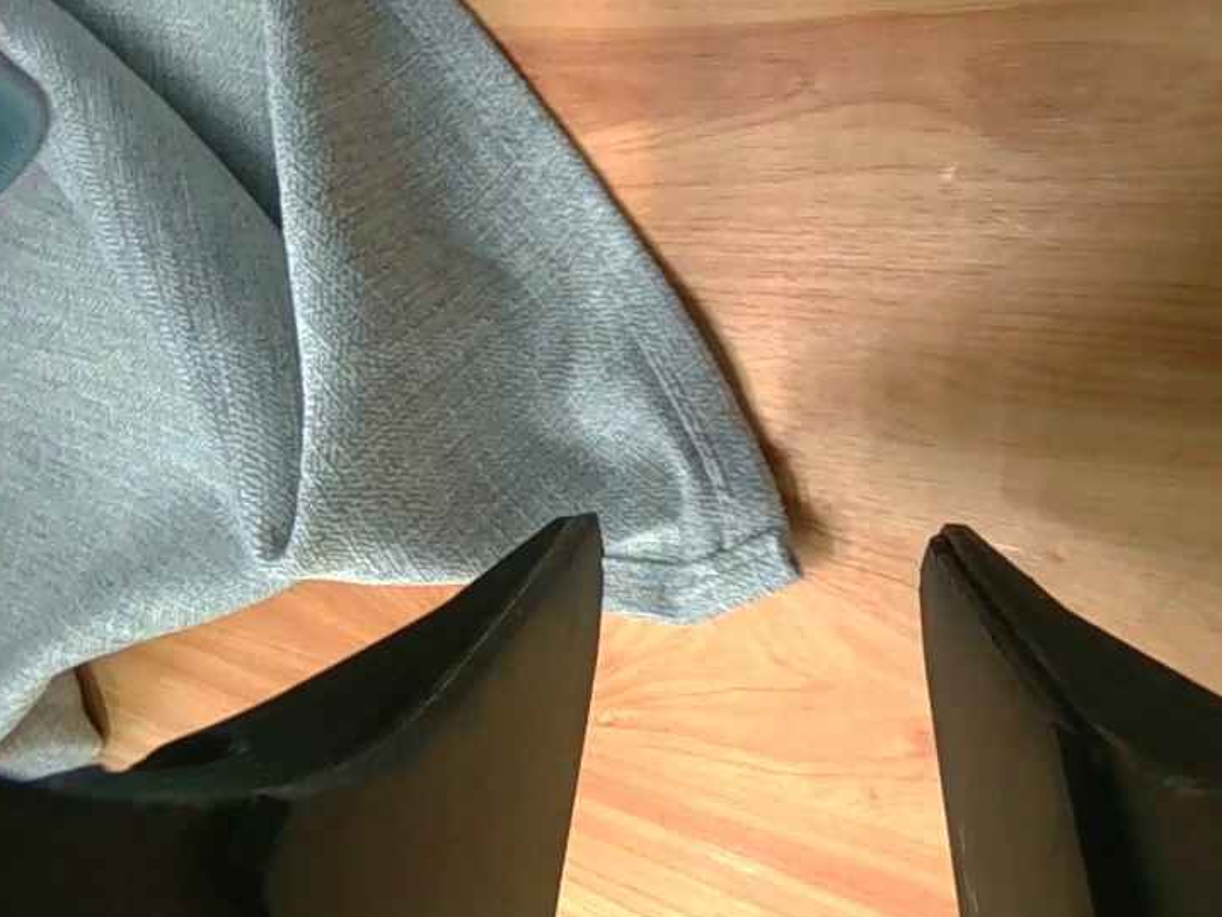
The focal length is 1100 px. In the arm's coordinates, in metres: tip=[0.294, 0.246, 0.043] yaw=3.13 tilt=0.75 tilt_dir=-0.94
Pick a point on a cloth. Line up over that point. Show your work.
Cloth: at (292, 350)
Spot straight below the gripper: (845, 479)
Offset right in the image: about -0.100 m
Offset up in the image: about 0.014 m
Image right, in the arm's axes = (cos(yaw), sin(yaw)) = (cos(3.13), sin(3.13)) = (-1.000, 0.012)
Image up, in the arm's axes = (-sin(yaw), cos(yaw)) = (-0.012, -1.000)
Move = offset right * image right + offset up * image up = -0.100 * (-1.000, 0.012) + 0.014 * (-0.012, -1.000) = (0.100, -0.015) m
Target = tip + move = (0.294, 0.246) + (0.100, -0.015) = (0.394, 0.231) m
Length of the move = sqrt(0.100^2 + (-0.015)^2) = 0.101 m
Lined up before moving (within 0.02 m)? 0.101 >= 0.02, so no
